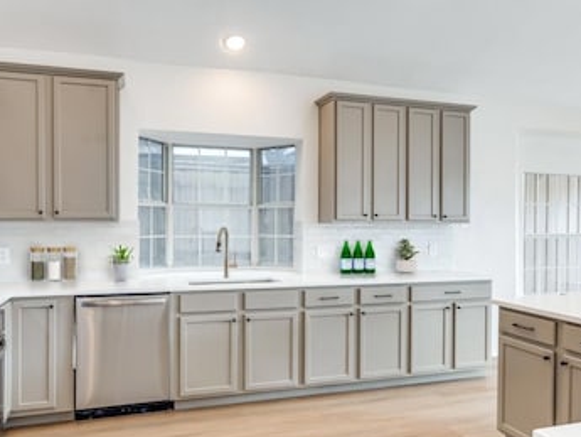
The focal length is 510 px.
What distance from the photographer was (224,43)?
414 cm

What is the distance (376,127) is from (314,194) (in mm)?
810

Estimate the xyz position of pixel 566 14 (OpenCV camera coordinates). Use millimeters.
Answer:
(2344, -1726, 4292)

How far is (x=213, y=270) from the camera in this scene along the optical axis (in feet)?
15.5

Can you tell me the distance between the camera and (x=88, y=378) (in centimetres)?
350

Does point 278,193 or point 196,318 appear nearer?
point 196,318

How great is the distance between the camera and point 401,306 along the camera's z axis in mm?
4232

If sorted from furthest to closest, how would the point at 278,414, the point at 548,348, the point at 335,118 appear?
the point at 335,118
the point at 278,414
the point at 548,348

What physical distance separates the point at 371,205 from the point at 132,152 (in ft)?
6.78

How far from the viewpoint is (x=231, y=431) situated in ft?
11.1

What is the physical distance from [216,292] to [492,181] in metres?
3.14

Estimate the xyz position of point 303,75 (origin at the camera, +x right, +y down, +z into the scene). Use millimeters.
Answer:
(123, -1295, 4610)

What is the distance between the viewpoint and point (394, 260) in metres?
4.88

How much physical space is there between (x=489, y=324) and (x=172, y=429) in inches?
113

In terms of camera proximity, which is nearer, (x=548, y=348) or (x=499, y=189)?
(x=548, y=348)

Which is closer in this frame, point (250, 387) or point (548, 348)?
point (548, 348)

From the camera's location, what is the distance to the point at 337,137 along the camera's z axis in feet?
14.3

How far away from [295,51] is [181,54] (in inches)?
37.6

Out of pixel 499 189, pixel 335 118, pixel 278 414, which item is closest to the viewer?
pixel 278 414

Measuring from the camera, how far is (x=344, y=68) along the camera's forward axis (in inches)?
181

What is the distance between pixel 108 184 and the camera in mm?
3765

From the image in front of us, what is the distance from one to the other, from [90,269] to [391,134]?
2771 mm

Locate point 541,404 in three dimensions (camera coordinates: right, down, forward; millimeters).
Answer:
(1398, 1034, 2797)
